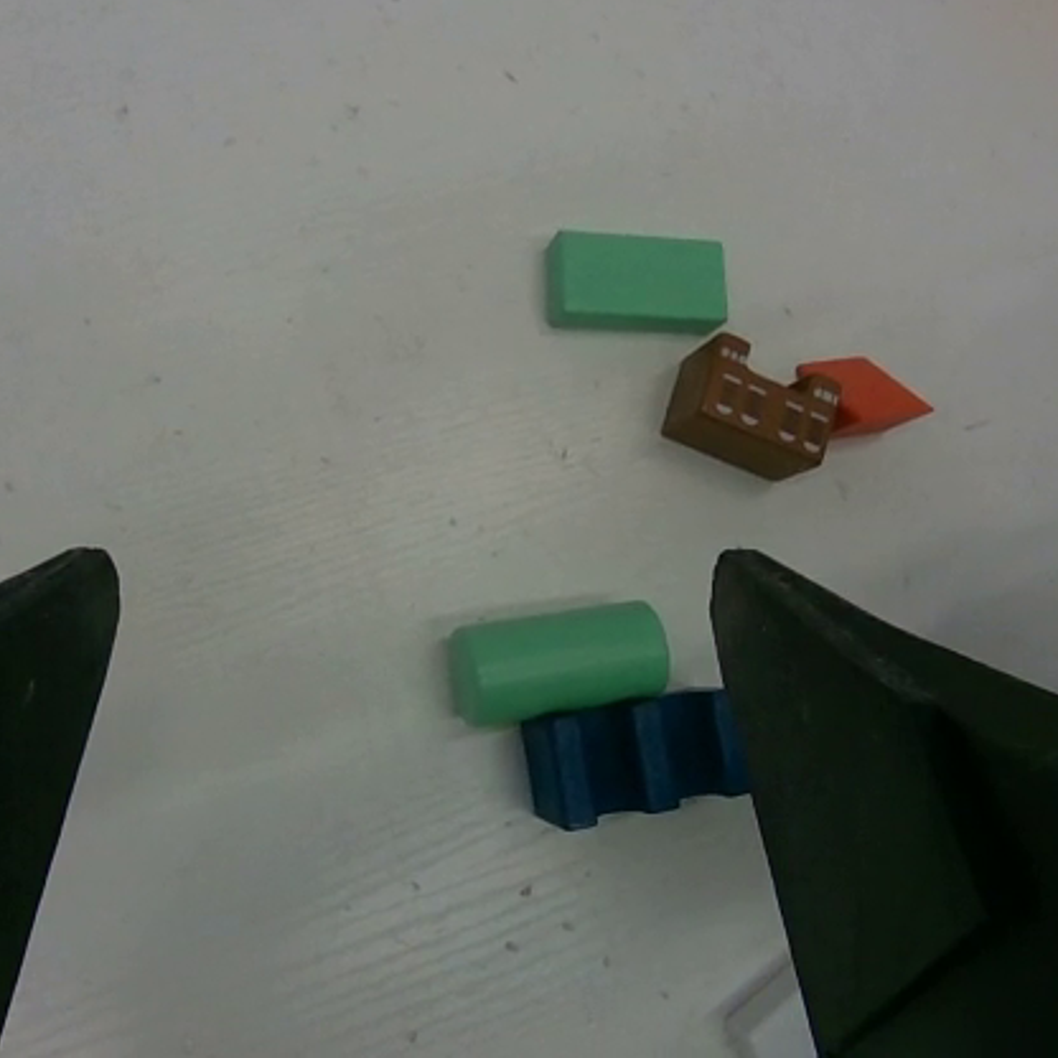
If the green cylinder at column 555, row 659 tows the brown block at column 751, row 408 behind it, which way is the pair heading in the image, left or right?
Left
With y measured upward from the image's bottom edge, which of the blue notched block at column 634, row 756 or the green flat block at column 637, row 281 comes first when sorting by y descending?
The green flat block
With y measured downward from the top of the image, whose center has the lower y number, the blue notched block at column 634, row 756 or the green flat block at column 637, row 281?
The green flat block
Is the x-value of the green cylinder at column 555, row 659 larger than that of the red wedge in the image?
No
Someone directly in front of the camera, looking back at it, wants to face the red wedge. Should they turn right or left?
Left
